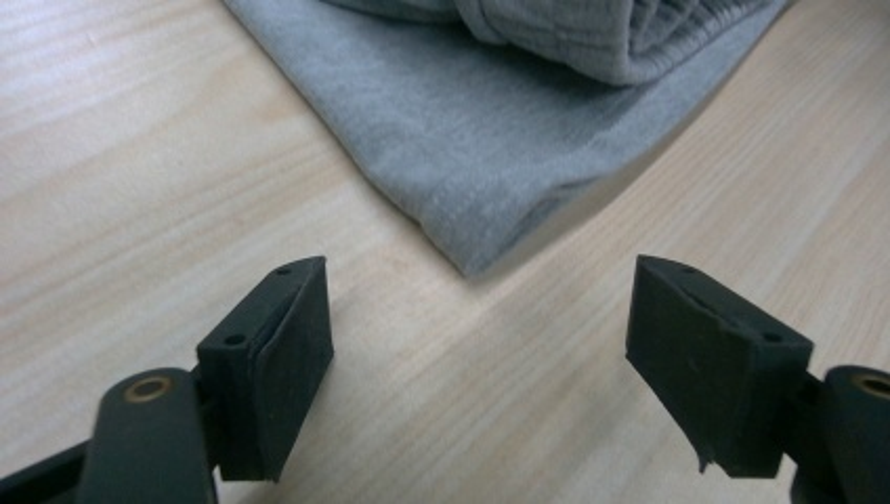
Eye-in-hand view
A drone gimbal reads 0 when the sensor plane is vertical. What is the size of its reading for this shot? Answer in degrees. roughly 61°
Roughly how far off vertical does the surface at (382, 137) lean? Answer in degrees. roughly 82°
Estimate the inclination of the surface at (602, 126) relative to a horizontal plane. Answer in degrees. roughly 17°
